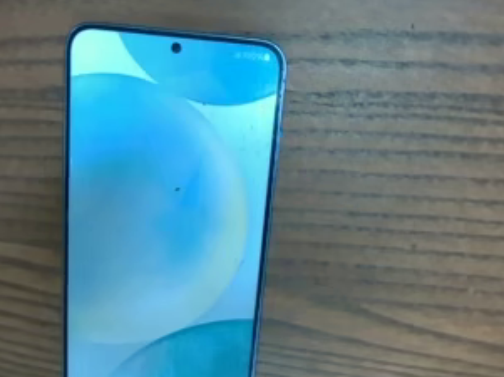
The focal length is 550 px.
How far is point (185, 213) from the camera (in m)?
0.198
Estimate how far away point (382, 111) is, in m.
0.200
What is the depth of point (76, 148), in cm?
19.1
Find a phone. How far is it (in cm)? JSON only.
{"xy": [173, 91], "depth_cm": 18.6}
